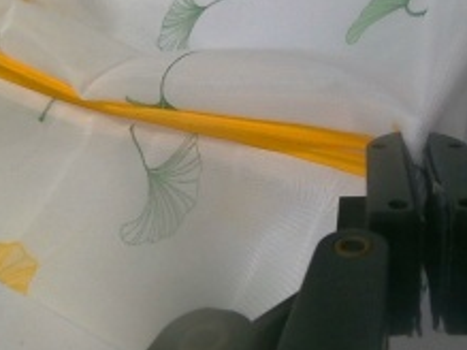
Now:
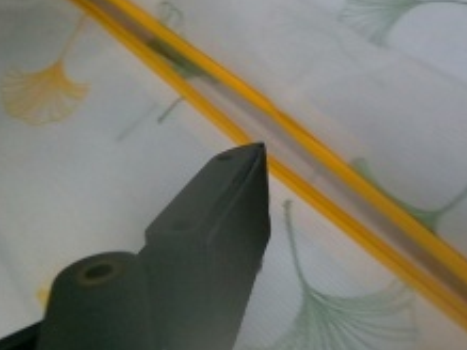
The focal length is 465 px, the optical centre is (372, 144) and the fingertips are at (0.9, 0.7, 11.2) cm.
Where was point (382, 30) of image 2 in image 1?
[184, 38]
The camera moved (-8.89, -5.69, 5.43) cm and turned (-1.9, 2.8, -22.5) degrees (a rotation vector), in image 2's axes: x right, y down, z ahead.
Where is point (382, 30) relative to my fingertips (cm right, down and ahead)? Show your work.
In image 1: (184, 38)
Lens distortion: small
With the camera's turn undone = (184, 38) rotated by (1.9, -2.8, 22.5) degrees = (216, -51)
Disparity in x = 216 - 382 = -166 px
Pixels from centre = 216 - 372 = -156 px
Depth = (focal length · move right - pixels from centre · move ahead) / disparity = (465 · (-8.89) - (-156) · 5.43) / (-166) = (-4133.85 - (-847.08)) / (-166) = -3286.77 / (-166) = 19.8 cm
Right of the camera = (x - centre x) · depth / focal length = (382 - 372) · 19.8 / 465 = 0.4 cm
Down from the camera = (y - centre y) · depth / focal length = (30 - 144) · 19.8 / 465 = -4.9 cm
From the fingertips = (right, down, depth) - fingertips = (0.4, -4.9, 19.8) - (0.9, 0.7, 11.2) = (-0.5, -5.6, 8.6) cm
Would closing now pinch that exact spot? no
